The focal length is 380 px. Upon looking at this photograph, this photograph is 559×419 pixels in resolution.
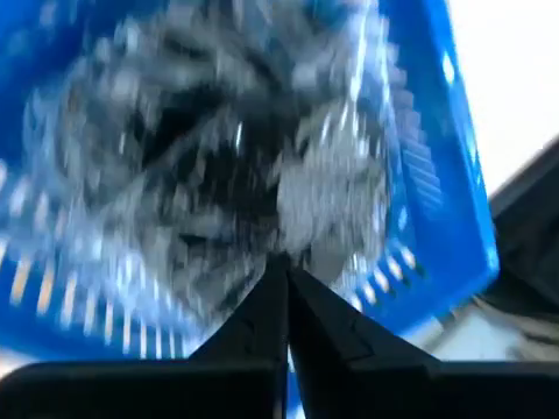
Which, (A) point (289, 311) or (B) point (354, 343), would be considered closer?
(B) point (354, 343)

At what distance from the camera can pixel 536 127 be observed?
19.9 centimetres

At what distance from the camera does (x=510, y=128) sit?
0.192 m

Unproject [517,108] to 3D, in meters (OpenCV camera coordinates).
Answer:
(0.111, -0.047, 0.186)

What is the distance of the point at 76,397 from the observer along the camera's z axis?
35 mm

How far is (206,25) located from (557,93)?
0.174 metres

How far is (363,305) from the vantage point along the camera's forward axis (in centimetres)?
16.2

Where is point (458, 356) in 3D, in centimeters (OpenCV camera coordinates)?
(24.4, 20.3, 53.5)

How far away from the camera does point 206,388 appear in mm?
36

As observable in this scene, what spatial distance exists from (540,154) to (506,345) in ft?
1.456

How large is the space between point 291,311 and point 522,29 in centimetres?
15.2

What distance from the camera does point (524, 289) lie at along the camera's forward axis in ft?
2.321

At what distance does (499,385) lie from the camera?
0.037 metres

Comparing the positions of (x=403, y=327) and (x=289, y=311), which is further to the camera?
(x=403, y=327)

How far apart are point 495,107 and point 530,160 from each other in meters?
0.054

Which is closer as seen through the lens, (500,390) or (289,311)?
(500,390)

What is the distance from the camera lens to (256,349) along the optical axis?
0.203ft

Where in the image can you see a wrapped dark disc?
(221, 175)
